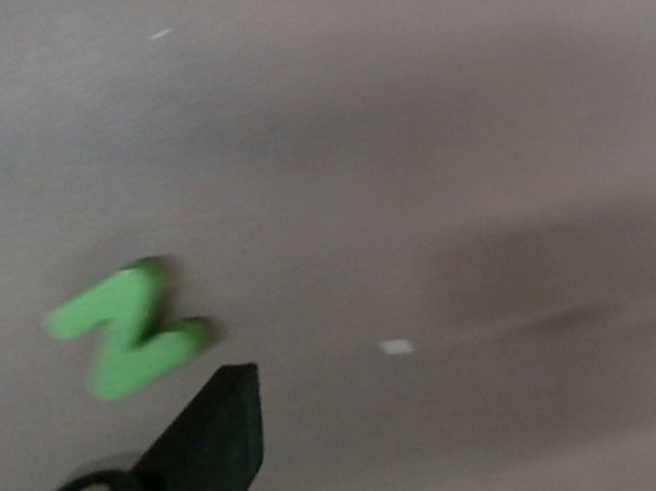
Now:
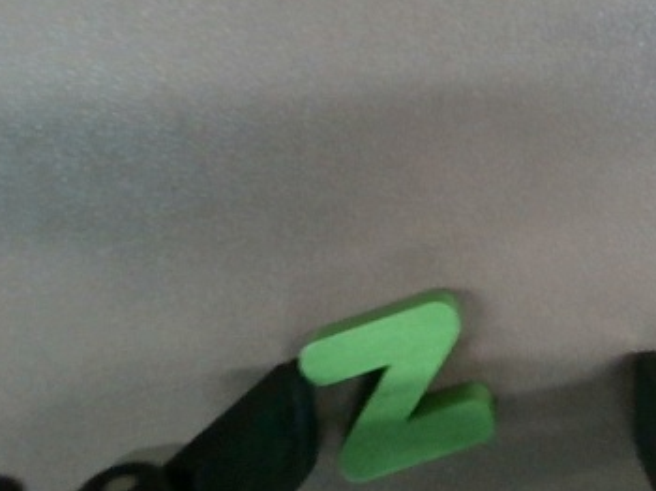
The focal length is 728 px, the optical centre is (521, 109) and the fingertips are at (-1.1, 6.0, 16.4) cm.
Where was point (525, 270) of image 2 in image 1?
[202, 237]
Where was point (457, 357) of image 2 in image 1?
[169, 304]
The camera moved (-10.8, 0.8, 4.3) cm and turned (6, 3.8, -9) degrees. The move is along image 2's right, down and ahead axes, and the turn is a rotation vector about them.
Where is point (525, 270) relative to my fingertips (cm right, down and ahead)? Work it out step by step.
Match in image 1: (202, 237)
Lens distortion: small
Without the rotation = (202, 237) rotated by (-6, -3.8, 9) degrees = (112, 264)
Parallax in x = 112 - 525 = -413 px
Pixels from centre = 112 - 521 = -409 px
Depth = (focal length * move right - pixels from centre * move ahead) / parallax = (728 * (-10.8) - (-409) * 4.3) / (-413) = (-7862.4 - (-1758.7)) / (-413) = -6103.7 / (-413) = 14.8 cm
Right of the camera = (x - centre x) * depth / focal length = (525 - 521) * 14.8 / 728 = 0.1 cm
Down from the camera = (y - centre y) * depth / focal length = (270 - 109) * 14.8 / 728 = 3.3 cm
Offset = (right, down, depth) - fingertips = (0.1, 3.3, 14.8) - (-1.1, 6.0, 16.4) = (1.2, -2.7, -1.6) cm
Between the fingers? no
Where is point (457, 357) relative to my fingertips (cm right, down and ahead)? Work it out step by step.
Match in image 1: (169, 304)
Lens distortion: small
Without the rotation = (169, 304) rotated by (-6, -3.8, 9) degrees = (61, 331)
Parallax in x = 61 - 457 = -396 px
Pixels from centre = 61 - 521 = -460 px
Depth = (focal length * move right - pixels from centre * move ahead) / parallax = (728 * (-10.8) - (-460) * 4.3) / (-396) = (-7862.4 - (-1978)) / (-396) = -5884.4 / (-396) = 14.9 cm
Right of the camera = (x - centre x) * depth / focal length = (457 - 521) * 14.9 / 728 = -1.3 cm
Down from the camera = (y - centre y) * depth / focal length = (357 - 109) * 14.9 / 728 = 5.1 cm
Offset = (right, down, depth) - fingertips = (-1.3, 5.1, 14.9) - (-1.1, 6.0, 16.4) = (-0.2, -0.9, -1.5) cm
Between the fingers? maybe
